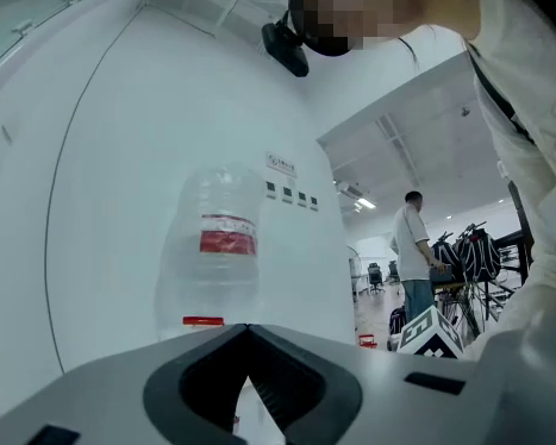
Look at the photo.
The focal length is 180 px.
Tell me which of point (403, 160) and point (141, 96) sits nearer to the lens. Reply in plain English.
In the comparison between point (403, 160) and point (141, 96), the closer to the camera is point (141, 96).
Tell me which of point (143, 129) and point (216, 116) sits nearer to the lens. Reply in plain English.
In the comparison between point (143, 129) and point (216, 116), the closer to the camera is point (143, 129).
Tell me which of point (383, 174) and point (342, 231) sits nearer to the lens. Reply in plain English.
In the comparison between point (383, 174) and point (342, 231), the closer to the camera is point (342, 231).
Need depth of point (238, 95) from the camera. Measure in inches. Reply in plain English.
Point (238, 95) has a depth from the camera of 44.7 inches.
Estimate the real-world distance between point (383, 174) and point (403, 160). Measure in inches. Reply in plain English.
In the real scene, point (383, 174) and point (403, 160) are separated by 28.2 inches, point to point.
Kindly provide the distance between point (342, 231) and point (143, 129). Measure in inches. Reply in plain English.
The segment joining point (342, 231) and point (143, 129) has a length of 61.6 inches.
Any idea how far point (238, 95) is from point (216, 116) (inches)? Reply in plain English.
Taking depth into account, point (238, 95) and point (216, 116) are 14.8 inches apart.
